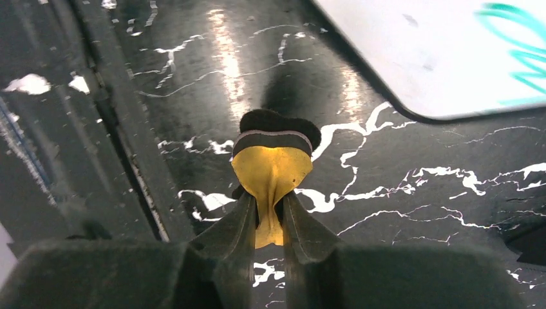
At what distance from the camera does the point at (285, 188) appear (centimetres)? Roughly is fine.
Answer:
13
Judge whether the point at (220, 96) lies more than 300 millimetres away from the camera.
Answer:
no
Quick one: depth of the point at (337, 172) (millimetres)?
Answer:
187
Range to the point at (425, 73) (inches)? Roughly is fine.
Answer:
6
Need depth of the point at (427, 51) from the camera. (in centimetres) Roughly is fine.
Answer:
15
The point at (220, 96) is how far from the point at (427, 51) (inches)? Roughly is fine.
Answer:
5
